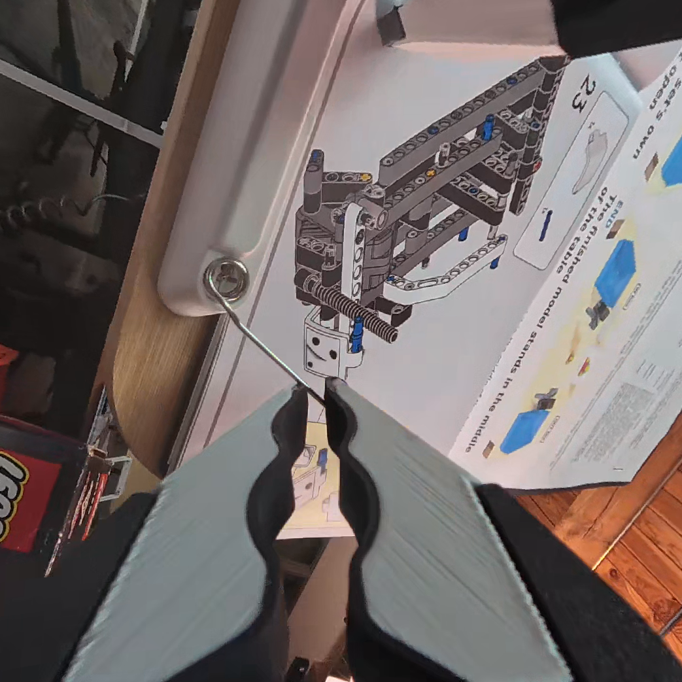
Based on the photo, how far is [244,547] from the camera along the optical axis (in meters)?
0.078

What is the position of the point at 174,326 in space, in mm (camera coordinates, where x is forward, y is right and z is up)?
(147, -47, 3)

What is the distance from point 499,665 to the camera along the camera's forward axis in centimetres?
6.0

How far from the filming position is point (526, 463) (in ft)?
0.941

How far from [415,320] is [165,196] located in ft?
0.306

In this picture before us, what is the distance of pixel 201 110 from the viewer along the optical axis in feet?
0.441

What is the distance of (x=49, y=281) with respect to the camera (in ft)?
6.010

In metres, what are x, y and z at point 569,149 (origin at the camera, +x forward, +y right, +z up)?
(0.198, 0.077, 0.062)

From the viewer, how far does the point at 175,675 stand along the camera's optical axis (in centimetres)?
5.7

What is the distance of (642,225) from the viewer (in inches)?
9.62

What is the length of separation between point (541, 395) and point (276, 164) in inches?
7.42

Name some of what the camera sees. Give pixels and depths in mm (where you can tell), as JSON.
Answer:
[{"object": "wire page clip", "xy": [283, 365]}, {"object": "table", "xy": [162, 287], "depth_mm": 137}]

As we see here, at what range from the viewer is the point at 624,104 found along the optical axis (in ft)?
0.667
